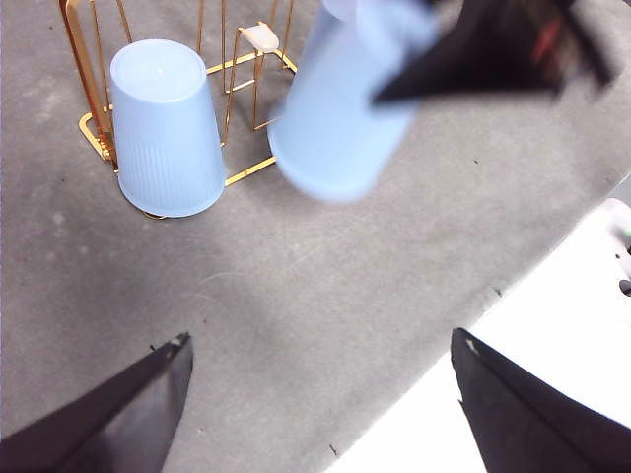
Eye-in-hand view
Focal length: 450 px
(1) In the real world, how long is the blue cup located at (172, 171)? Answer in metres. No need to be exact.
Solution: 0.12 m
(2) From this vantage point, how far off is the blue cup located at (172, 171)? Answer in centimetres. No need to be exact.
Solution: 31 cm
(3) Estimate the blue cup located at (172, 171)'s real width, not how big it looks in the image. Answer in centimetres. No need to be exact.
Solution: 7 cm
